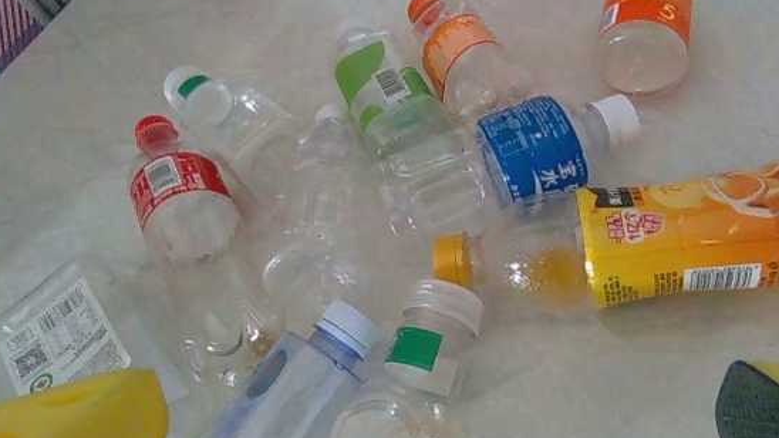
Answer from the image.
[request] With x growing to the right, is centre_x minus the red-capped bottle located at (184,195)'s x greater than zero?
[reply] Yes
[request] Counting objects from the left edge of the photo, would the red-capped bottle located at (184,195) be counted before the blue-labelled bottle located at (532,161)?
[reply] Yes
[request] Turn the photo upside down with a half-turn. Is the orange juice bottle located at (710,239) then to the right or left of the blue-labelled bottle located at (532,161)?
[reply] Left
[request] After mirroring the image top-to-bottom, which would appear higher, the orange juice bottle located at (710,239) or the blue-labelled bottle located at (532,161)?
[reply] The orange juice bottle
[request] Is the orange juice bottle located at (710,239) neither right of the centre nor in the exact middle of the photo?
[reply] No
